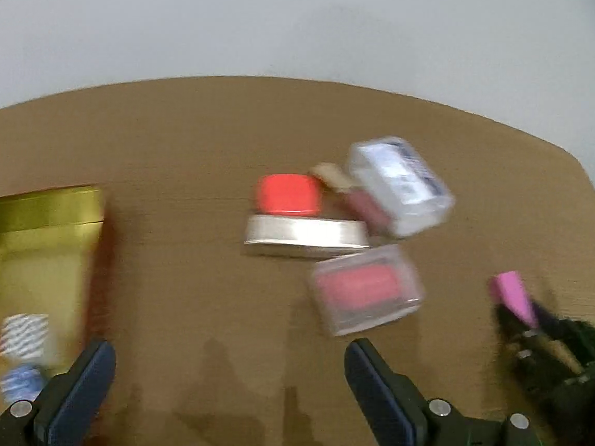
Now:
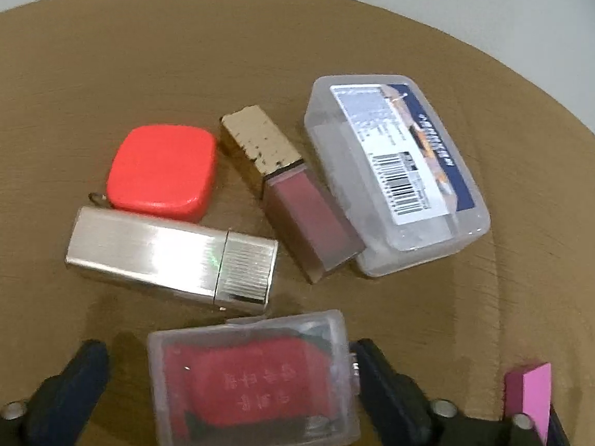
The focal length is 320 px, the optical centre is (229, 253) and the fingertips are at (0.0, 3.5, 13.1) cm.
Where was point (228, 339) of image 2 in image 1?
[351, 264]
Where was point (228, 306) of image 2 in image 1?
[345, 250]
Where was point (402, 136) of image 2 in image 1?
[403, 168]
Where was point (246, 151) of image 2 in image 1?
[328, 184]
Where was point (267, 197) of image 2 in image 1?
[346, 202]
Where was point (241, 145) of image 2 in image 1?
[325, 181]
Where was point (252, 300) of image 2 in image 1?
[356, 247]
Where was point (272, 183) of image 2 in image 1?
[347, 196]
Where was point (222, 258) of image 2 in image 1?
[338, 230]
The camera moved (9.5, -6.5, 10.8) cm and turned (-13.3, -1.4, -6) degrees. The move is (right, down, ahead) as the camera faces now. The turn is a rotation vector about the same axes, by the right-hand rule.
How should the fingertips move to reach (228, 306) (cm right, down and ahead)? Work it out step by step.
Same point in image 1: (345, 250)
Lens distortion: small
With the camera's turn undone = (345, 250) rotated by (13.3, 1.4, 6) degrees = (361, 187)
Parallax in x = 361 − 228 = 133 px
Pixels from centre = 361 − 229 = 132 px
Depth = (focal length × move right − pixels from centre × move ahead) / parallax = (320 × 9.5 − 132 × 10.8) / 133 = (3040 − 1425.6) / 133 = 1614.4 / 133 = 12.1 cm
Right of the camera = (x − centre x) × depth / focal length = (228 − 229) × 12.1 / 320 = 0.0 cm
Down from the camera = (y − centre y) × depth / focal length = (306 − 253) × 12.1 / 320 = 2.0 cm
Offset = (right, down, depth) − fingertips = (0.0, 2.0, 12.1) − (0.0, 3.5, 13.1) = (0.0, -1.5, -1.0) cm
Would the fingertips close on that exact spot? maybe
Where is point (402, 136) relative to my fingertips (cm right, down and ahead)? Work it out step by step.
Same point in image 1: (403, 168)
Lens distortion: too large to triangulate
Depth by eye ≈ 12.6 cm
Right of the camera ≈ 8.0 cm
Down from the camera ≈ -5.4 cm
Offset = (right, down, depth) − fingertips = (8.0, -5.4, 12.6) − (0.0, 3.5, 13.1) = (8.0, -8.9, -0.5) cm
Would the fingertips close on that exact spot? no
